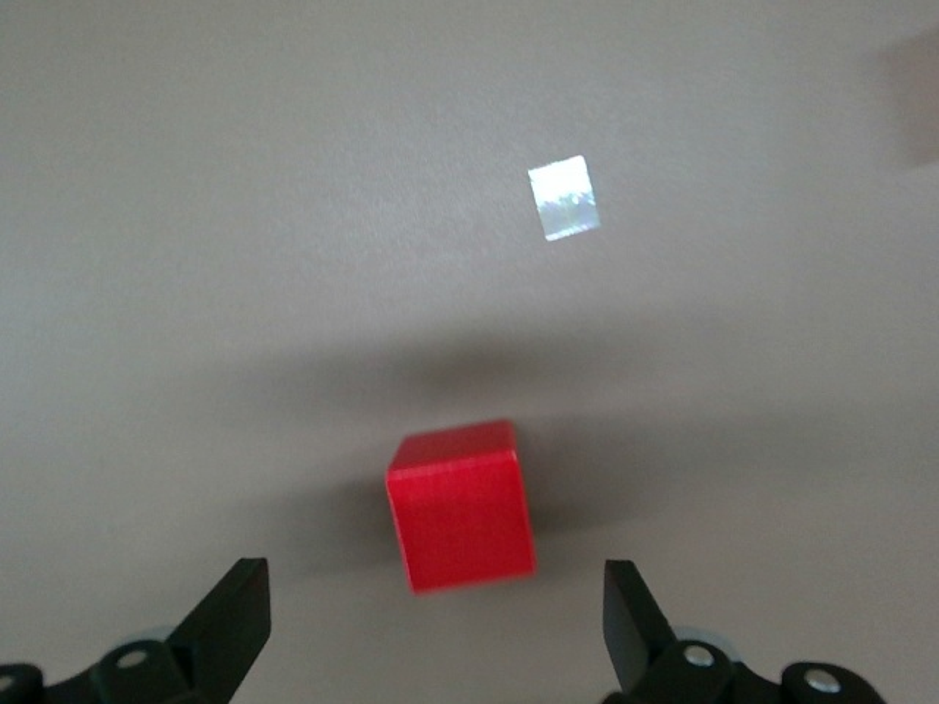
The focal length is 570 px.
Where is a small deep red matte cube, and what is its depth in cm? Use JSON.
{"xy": [455, 480], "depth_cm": 20.5}
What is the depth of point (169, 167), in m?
0.236
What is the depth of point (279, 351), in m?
0.246
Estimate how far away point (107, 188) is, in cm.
23.7
